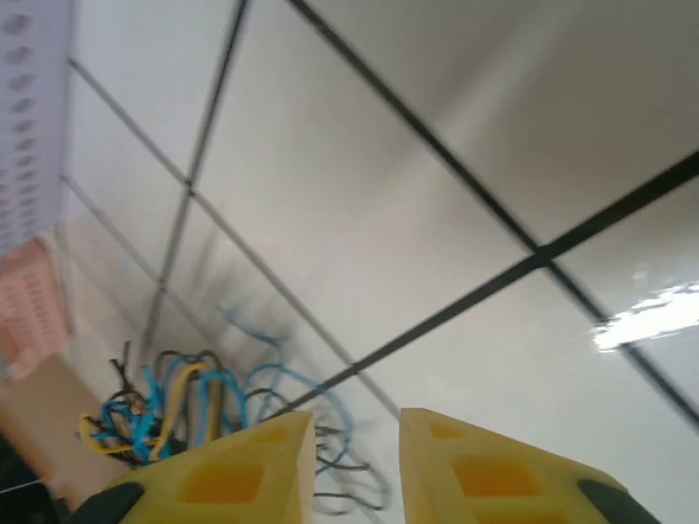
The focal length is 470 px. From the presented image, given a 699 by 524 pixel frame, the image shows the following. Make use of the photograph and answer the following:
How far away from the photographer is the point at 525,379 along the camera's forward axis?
13.4 cm

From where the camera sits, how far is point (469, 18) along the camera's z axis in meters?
0.09

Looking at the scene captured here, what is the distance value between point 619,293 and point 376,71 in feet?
0.24

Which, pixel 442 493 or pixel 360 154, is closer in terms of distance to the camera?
pixel 442 493

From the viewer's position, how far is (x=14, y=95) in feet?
0.59

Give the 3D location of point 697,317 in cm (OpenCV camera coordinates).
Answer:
(7.1, 1.1, 9.5)

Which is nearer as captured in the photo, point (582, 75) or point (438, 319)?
point (582, 75)

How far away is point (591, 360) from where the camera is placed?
11.7 centimetres

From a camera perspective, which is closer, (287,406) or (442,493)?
(442,493)

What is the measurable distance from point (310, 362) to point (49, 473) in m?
0.68

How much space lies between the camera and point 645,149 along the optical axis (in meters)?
0.09

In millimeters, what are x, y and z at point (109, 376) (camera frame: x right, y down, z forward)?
(-269, 128, 520)

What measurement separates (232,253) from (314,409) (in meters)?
0.09

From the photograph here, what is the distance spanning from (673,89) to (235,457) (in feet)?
0.30

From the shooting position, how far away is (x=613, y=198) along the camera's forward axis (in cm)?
9.3

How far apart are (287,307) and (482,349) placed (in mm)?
87

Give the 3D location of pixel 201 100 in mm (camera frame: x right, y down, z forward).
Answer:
(-49, -54, 156)

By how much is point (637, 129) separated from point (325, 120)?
0.246ft

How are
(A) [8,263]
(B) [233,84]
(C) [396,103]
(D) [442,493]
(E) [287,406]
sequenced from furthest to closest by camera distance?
(A) [8,263], (E) [287,406], (B) [233,84], (C) [396,103], (D) [442,493]

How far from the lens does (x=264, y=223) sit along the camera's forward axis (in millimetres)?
172

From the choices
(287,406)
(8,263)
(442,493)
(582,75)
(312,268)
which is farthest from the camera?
(8,263)

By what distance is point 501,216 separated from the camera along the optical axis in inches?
4.35

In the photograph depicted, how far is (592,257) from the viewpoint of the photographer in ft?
0.34
